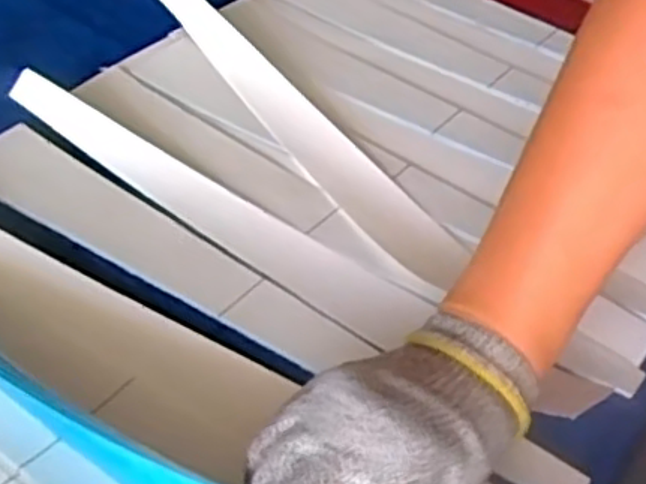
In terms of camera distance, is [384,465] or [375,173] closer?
[384,465]

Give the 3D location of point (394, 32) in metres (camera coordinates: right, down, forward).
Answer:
(0.057, -0.164, 0.675)

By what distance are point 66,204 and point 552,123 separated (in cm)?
29.6

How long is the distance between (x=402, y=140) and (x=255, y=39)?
15.7 cm

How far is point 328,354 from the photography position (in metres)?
0.446

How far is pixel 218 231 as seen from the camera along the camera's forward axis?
19.97 inches

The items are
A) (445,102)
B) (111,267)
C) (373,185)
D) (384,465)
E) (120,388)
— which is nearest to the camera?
(384,465)

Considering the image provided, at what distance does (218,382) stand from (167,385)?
0.024m

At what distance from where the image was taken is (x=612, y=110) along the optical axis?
13.31 inches

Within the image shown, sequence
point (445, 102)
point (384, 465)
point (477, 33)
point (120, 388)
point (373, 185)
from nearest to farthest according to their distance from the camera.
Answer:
1. point (384, 465)
2. point (120, 388)
3. point (373, 185)
4. point (445, 102)
5. point (477, 33)

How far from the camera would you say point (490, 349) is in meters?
0.362

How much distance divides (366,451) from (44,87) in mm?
353

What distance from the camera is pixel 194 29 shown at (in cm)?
63.7

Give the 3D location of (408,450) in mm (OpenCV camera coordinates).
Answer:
(32, 76, 316)

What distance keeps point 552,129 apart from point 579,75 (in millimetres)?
25

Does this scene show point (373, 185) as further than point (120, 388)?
Yes

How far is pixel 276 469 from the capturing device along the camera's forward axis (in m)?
0.339

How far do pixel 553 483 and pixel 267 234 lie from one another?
0.699 feet

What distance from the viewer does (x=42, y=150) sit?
0.557 m

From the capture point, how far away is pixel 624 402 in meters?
0.419

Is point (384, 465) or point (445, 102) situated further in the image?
point (445, 102)

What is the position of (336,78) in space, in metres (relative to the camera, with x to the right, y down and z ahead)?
(0.011, -0.117, 0.623)

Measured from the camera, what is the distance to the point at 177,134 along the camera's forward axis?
1.855ft
